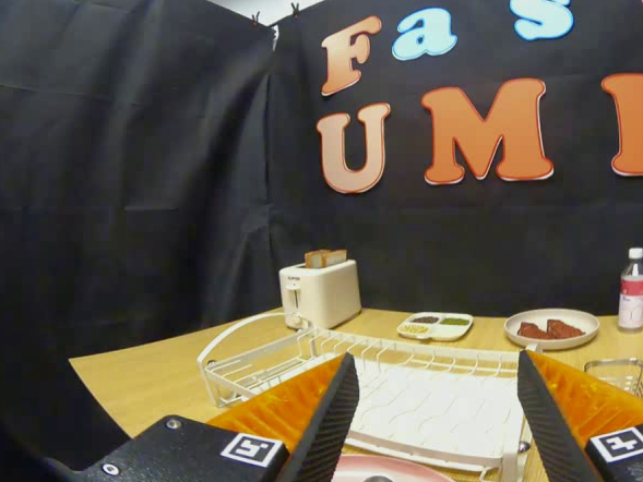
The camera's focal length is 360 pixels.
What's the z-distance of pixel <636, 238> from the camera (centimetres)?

56.3

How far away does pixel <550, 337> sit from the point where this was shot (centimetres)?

52.0

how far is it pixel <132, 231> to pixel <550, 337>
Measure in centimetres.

110.9

